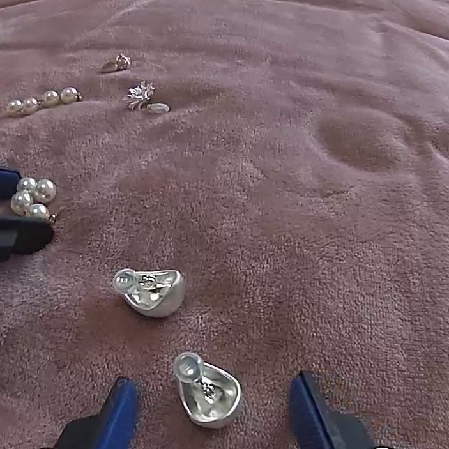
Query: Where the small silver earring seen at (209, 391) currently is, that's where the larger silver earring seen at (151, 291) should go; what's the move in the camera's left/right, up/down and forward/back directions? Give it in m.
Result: 0.020 right / 0.031 down / 0.016 back
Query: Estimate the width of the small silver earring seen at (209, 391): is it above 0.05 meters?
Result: No.
